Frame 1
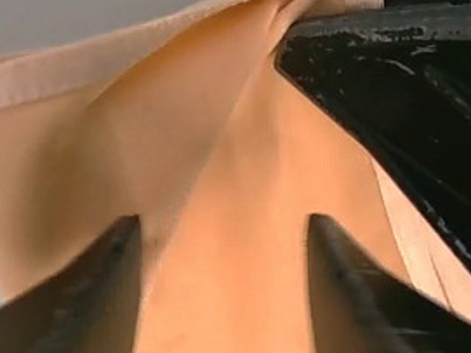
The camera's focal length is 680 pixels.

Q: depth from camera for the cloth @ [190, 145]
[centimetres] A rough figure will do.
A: Around 16 centimetres.
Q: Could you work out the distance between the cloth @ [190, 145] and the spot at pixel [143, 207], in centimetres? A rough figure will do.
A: Around 2 centimetres.
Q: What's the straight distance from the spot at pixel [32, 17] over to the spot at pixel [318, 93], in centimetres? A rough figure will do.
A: Around 6 centimetres.
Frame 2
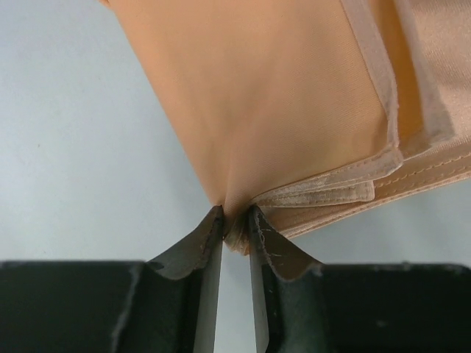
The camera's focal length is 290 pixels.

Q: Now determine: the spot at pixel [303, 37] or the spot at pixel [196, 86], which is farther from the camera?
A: The spot at pixel [196, 86].
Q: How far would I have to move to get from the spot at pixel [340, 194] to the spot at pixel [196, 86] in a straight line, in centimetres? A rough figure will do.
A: Around 8 centimetres.
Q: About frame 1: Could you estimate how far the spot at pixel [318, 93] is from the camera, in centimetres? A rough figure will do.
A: Around 14 centimetres.
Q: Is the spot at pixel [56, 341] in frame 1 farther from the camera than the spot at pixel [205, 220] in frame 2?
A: No.
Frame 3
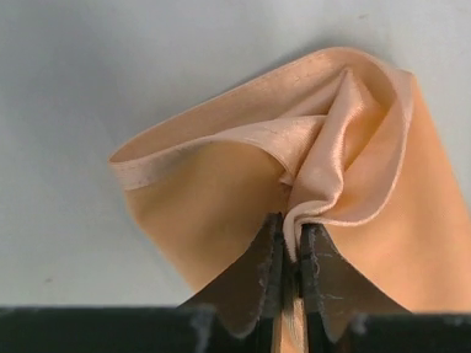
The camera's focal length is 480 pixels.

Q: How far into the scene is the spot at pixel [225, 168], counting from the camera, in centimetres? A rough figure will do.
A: Around 15 centimetres.
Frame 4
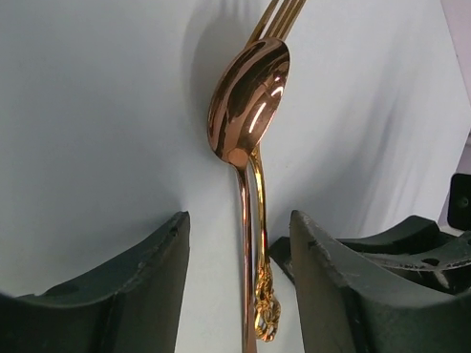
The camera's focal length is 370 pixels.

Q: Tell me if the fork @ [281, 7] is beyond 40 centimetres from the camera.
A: No.
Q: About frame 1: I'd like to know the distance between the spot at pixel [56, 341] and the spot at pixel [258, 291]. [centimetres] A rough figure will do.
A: Around 11 centimetres.
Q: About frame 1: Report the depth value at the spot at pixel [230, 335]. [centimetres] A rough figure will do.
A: Around 19 centimetres.
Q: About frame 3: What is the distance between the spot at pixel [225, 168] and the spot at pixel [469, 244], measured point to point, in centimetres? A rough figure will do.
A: Around 10 centimetres.
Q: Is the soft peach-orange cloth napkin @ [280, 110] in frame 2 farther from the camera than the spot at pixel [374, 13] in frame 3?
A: No.
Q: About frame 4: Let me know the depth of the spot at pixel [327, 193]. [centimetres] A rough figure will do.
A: Around 25 centimetres.
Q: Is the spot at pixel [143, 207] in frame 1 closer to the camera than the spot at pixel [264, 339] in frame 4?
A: Yes.
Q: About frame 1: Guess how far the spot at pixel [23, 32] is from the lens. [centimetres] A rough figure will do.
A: Around 14 centimetres.
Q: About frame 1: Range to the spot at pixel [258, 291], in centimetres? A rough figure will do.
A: Around 19 centimetres.
